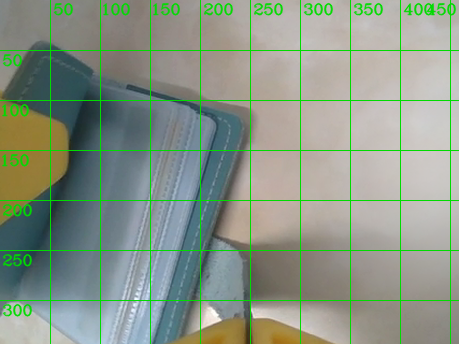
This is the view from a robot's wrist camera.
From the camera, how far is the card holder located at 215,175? About 13.5cm.
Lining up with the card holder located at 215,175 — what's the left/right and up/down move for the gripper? Move the gripper 1.1cm to the left and 1.5cm up.
